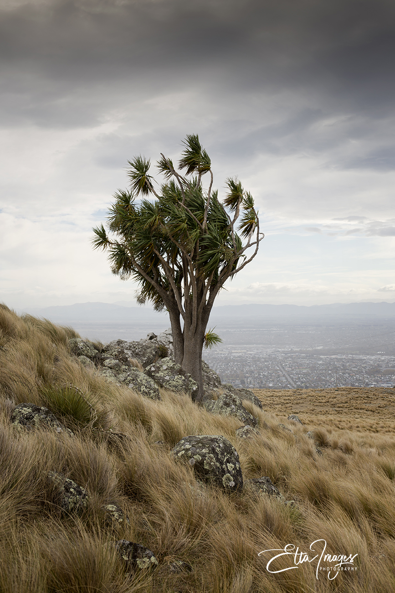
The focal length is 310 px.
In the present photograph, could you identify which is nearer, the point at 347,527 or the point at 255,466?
the point at 347,527

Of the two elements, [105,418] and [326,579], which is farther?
[105,418]

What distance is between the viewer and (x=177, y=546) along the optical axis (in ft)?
7.07

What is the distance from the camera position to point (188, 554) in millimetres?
2137

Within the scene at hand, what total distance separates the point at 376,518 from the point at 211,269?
7.83 meters

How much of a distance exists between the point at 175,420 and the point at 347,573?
292 cm

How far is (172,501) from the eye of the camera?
252 centimetres

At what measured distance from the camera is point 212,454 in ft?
11.0

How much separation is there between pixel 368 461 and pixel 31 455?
5.79 metres

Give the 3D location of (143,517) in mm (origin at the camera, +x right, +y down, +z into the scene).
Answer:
(-433, 1763, 2439)

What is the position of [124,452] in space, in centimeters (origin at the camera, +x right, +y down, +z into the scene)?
(-75, 161, 316)

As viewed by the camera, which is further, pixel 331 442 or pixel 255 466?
pixel 331 442

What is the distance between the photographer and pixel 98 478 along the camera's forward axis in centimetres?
259

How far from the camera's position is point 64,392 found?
385 cm

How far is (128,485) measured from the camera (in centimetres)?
282

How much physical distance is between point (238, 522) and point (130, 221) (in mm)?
9779

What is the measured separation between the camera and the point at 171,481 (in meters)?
2.83

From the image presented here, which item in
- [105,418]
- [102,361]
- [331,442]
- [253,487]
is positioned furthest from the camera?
[102,361]

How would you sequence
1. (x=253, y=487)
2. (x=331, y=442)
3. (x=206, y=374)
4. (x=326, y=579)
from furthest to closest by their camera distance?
(x=206, y=374)
(x=331, y=442)
(x=253, y=487)
(x=326, y=579)

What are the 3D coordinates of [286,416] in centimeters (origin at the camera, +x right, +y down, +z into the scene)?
(476, 638, 1628)

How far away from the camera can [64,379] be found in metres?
5.27

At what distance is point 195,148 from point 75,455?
10.6 m

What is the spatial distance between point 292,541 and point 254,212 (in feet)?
33.4
